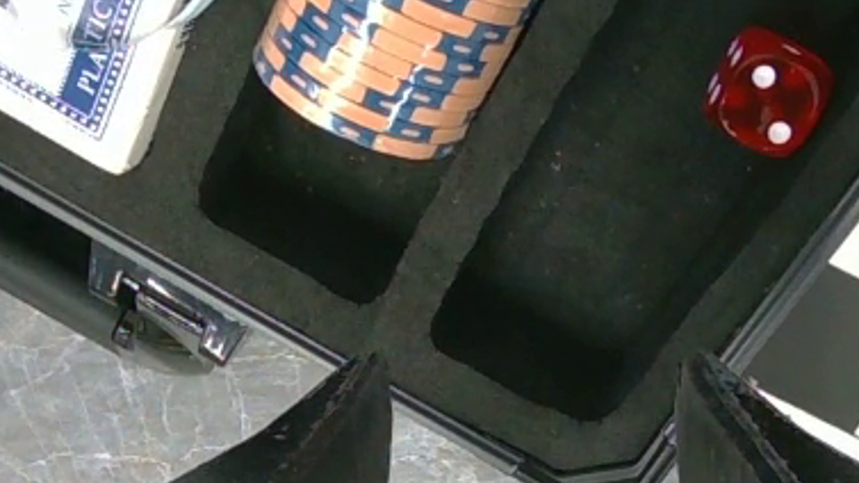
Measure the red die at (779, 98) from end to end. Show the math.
Physical size ≈ 2.0 cm
Endpoints: (719, 68), (819, 118)
Size in pixels = sqrt((819 - 719)^2 + (118 - 68)^2) = 112 px
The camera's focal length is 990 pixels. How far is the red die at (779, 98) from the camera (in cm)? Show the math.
Distance from the camera = focal length * physical size / size in pixels = 990 * 2.0 / 112 = 17.7 cm
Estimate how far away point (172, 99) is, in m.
0.184
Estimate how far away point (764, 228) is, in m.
0.178
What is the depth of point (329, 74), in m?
0.158
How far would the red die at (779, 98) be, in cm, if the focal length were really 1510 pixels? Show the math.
Distance from the camera = focal length * physical size / size in pixels = 1510 * 2.0 / 112 = 27.0 cm
